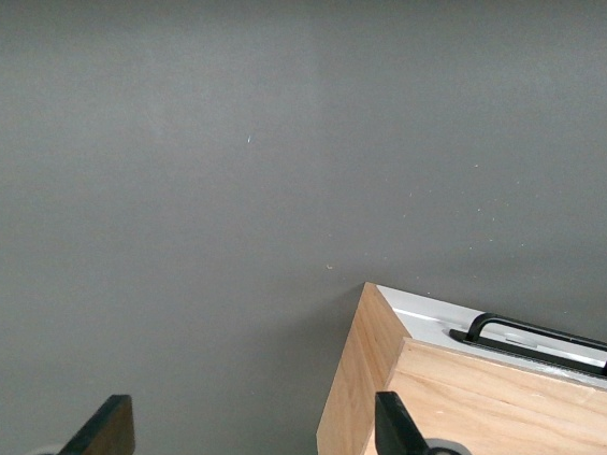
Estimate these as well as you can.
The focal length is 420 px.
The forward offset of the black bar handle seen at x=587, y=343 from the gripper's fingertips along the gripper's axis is 27 cm.
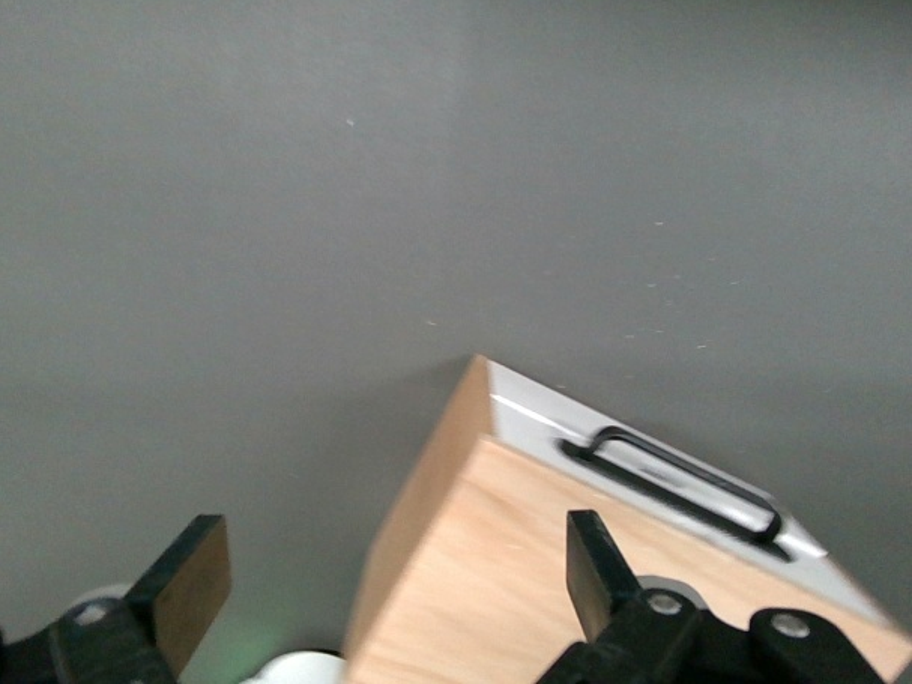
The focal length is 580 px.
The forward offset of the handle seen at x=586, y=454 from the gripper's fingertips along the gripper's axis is 27 cm.
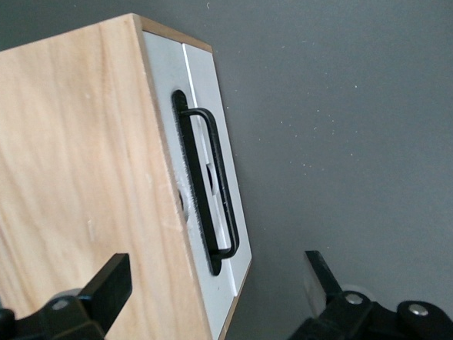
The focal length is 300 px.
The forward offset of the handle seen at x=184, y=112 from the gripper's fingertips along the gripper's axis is 14 cm.
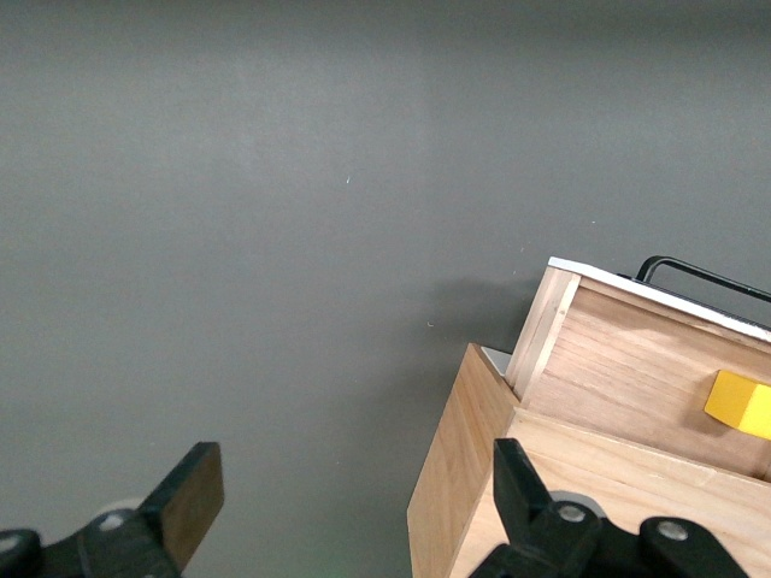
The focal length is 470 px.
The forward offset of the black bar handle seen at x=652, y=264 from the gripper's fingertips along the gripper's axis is 27 cm.
